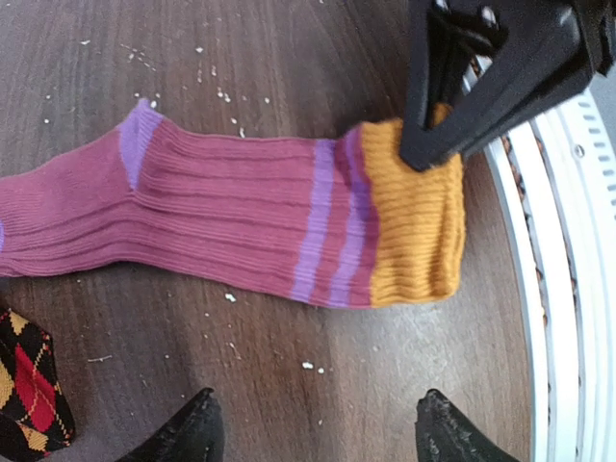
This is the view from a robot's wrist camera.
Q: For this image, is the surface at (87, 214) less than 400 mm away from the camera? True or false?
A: True.
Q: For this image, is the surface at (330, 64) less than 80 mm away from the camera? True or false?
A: False.
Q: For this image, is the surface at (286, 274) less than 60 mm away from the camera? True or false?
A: False.
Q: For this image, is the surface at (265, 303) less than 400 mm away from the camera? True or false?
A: True.
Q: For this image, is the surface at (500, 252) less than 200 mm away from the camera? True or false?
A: True.
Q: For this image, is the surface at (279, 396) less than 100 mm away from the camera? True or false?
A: False.
